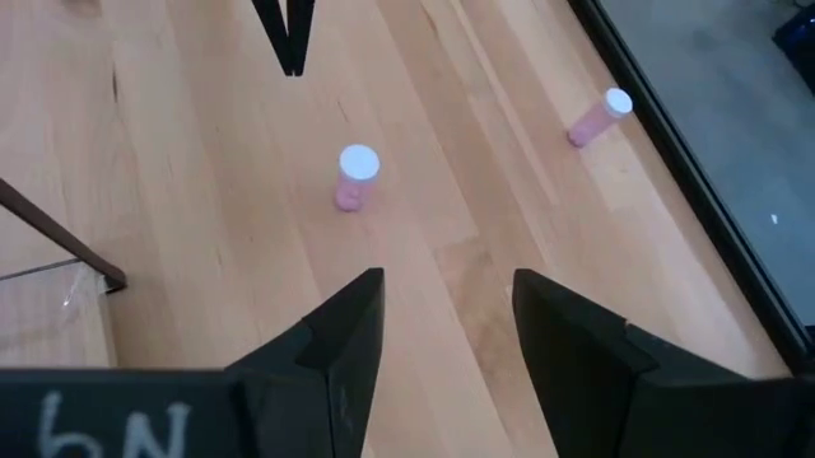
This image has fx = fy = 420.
> Pushing the white cap at [358, 158] in a straight line until it touches the pink bottle at [615, 107]: which way does the white cap at [358, 158] travel in the camera's view, right or left?
right
> If this photo were mirrored left-to-right, would the pink bottle at [615, 107] then appear to the right of the white cap at [358, 158]?
no
